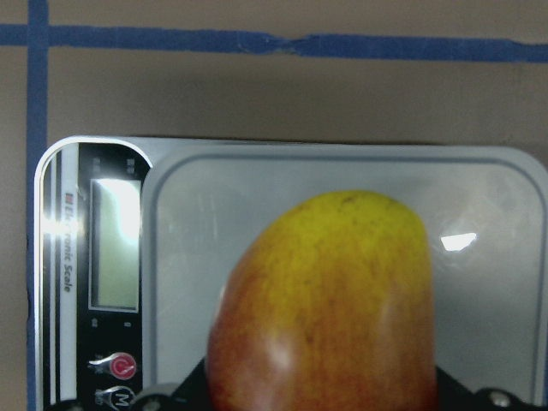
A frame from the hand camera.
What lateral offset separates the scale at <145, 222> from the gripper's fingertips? left 2.4 inches
